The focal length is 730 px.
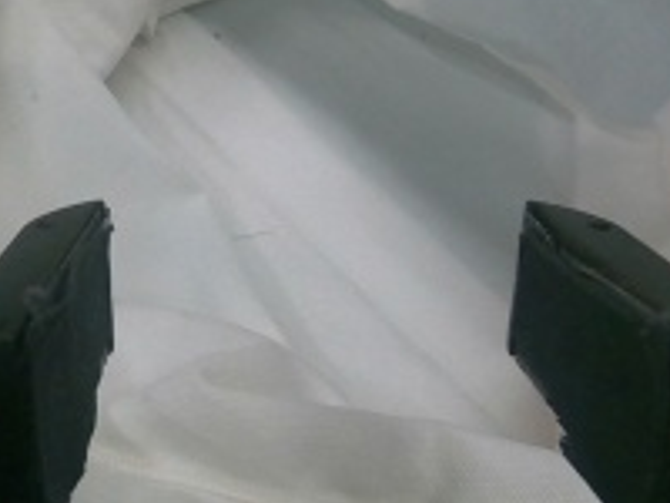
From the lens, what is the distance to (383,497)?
138mm

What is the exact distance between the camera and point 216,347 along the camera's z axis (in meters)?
0.163

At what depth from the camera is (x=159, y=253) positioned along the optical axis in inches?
8.51

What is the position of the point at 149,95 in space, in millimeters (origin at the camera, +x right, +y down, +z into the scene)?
(-75, -63, 286)

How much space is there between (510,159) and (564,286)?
18.6 cm

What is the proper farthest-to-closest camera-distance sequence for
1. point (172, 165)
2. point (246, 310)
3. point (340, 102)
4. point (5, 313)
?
point (340, 102) → point (172, 165) → point (246, 310) → point (5, 313)

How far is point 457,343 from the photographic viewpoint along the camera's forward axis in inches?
9.21

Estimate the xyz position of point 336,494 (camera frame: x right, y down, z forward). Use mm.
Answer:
(0, 45, 139)

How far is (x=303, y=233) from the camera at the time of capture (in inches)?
9.97

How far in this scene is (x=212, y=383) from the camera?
14.6 centimetres

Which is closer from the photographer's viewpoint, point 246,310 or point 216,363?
point 216,363

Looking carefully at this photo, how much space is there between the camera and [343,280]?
24.4cm

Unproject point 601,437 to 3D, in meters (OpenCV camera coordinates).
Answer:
(0.030, 0.021, 0.089)

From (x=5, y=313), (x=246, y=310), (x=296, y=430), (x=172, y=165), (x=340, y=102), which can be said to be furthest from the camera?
(x=340, y=102)

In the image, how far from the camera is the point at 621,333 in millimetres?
83

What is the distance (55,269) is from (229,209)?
176 millimetres

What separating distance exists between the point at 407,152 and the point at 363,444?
0.153 m

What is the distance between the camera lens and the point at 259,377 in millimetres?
153

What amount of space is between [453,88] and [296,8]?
81mm

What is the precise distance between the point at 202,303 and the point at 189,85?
0.391ft

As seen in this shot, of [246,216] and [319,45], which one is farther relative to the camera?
[319,45]

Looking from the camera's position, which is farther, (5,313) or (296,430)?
(296,430)

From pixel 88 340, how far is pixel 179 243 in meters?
0.135
